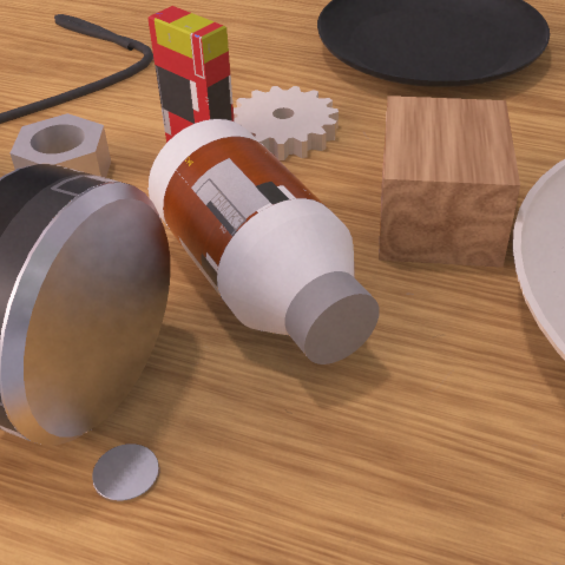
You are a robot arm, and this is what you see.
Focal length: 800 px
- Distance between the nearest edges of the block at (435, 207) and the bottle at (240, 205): 0.9 inches
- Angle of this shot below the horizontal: 43°
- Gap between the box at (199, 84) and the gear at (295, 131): 0.6 inches
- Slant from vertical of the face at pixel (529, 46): 66°
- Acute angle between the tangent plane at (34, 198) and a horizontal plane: 1°
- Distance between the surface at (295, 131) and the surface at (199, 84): 2.6 inches
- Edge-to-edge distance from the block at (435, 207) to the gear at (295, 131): 1.3 inches
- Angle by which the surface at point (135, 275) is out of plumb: 0°
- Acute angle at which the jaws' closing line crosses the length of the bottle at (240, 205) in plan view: 58°
